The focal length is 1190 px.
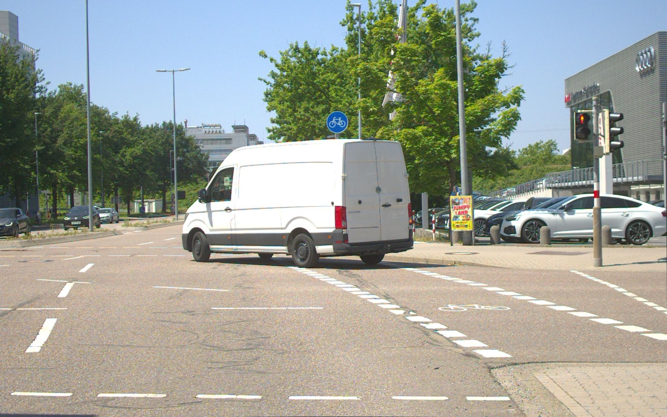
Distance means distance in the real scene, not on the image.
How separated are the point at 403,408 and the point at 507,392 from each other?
107 centimetres

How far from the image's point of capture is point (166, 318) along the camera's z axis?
13908 millimetres

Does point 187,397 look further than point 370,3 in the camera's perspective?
No

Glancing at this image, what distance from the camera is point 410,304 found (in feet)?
49.5

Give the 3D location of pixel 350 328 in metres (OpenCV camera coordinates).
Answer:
(0.20, 1.32, 12.79)

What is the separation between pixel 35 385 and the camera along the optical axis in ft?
29.8

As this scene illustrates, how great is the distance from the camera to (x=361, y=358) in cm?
1066

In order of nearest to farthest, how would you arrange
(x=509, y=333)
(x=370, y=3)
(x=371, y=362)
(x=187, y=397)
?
1. (x=187, y=397)
2. (x=371, y=362)
3. (x=509, y=333)
4. (x=370, y=3)

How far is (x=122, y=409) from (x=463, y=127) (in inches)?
1055

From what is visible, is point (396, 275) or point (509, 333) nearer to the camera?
point (509, 333)

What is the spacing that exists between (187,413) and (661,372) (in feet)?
13.2

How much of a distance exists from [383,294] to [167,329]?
478 cm

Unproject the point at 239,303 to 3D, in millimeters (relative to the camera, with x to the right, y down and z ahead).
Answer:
(-1214, 1302, 15765)

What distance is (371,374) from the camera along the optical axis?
961 cm

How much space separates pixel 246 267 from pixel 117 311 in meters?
9.47

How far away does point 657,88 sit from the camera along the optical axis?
78642 mm

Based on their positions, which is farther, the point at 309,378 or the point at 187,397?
the point at 309,378

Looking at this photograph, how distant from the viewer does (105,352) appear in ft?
36.1

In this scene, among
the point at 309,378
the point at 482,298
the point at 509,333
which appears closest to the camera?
the point at 309,378

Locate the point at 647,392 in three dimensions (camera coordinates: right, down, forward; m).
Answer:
(2.33, 1.38, 8.75)

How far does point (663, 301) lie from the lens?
15640 millimetres

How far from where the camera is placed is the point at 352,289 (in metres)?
17.7

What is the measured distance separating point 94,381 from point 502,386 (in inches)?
126
